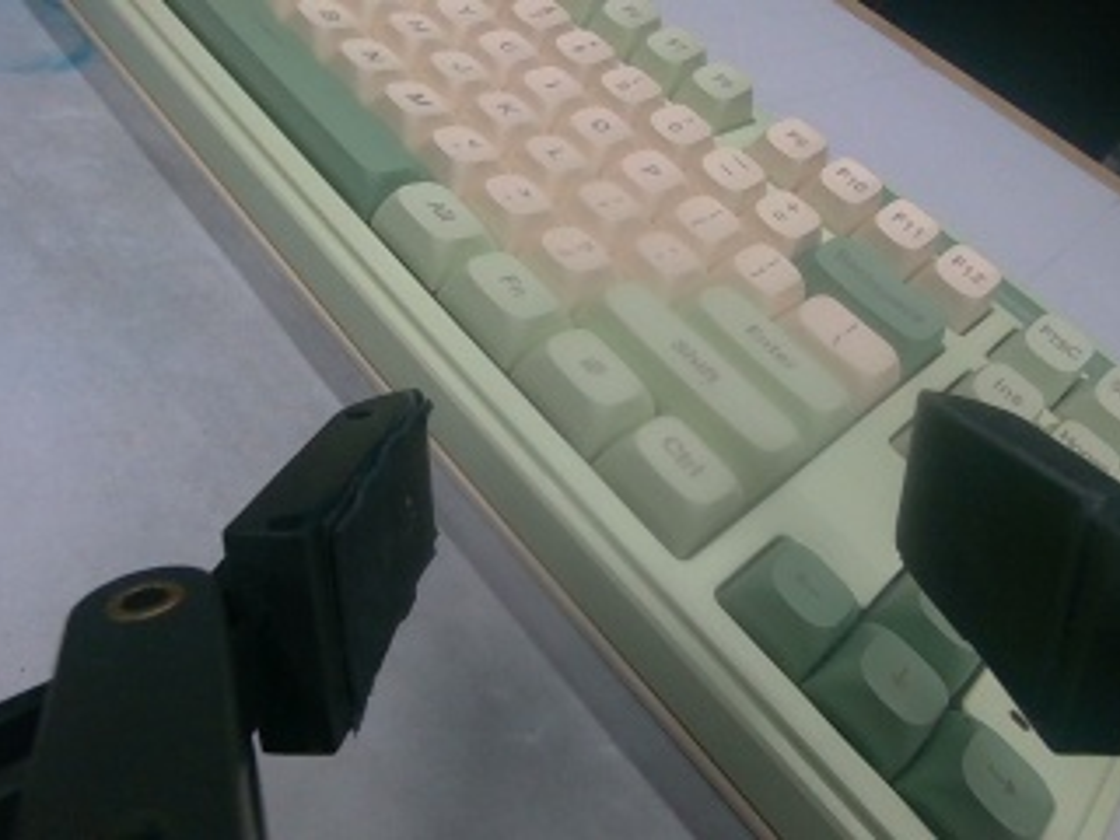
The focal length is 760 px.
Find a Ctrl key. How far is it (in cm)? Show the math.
Pixel: (663, 467)
Edges: (632, 435), (720, 530)
Apparent span = √((720 - 632)² + (530 - 435)²) = 129 px
Real span ≈ 2.2 cm
Depth = focal length × real span / apparent span = 760 × 2.2 / 129 = 13.0 cm
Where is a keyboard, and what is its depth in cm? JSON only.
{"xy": [596, 250], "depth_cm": 15.6}
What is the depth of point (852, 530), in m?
0.138
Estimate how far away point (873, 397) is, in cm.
15.8
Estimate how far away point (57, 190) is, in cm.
16.1
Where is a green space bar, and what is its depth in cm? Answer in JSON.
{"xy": [358, 155], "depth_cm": 15.5}
